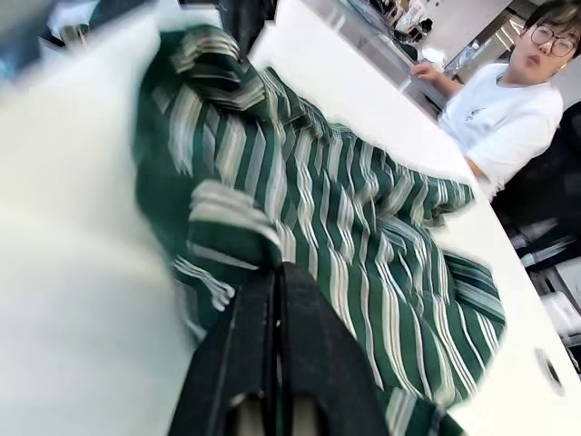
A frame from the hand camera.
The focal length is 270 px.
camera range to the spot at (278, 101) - 9.4 in
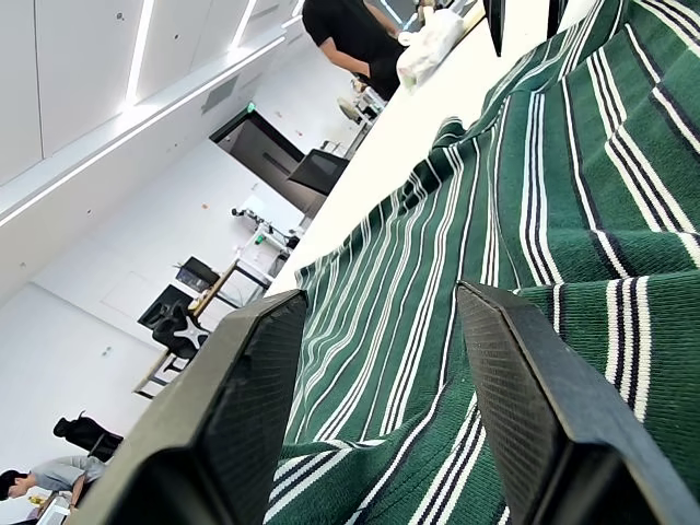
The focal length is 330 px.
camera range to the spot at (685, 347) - 3.2 in
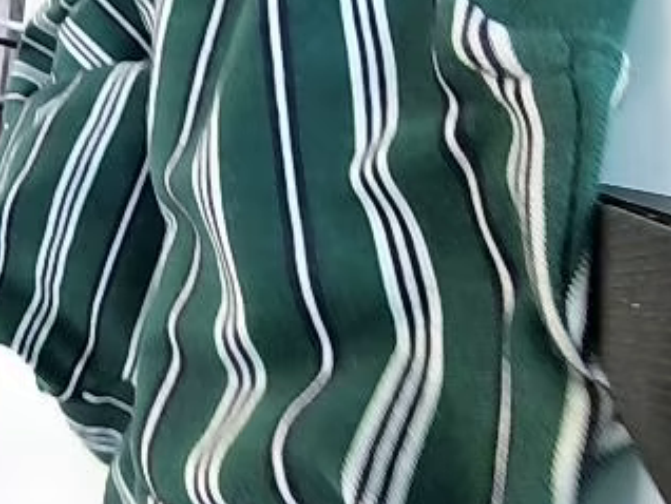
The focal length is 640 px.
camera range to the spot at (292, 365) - 5.0 in
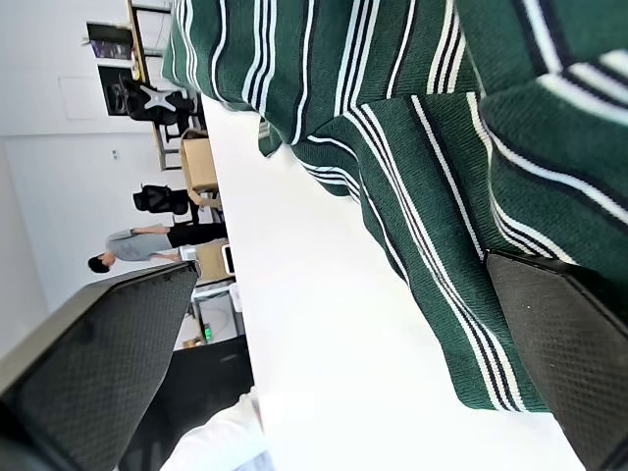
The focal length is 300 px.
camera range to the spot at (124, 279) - 2.7 in
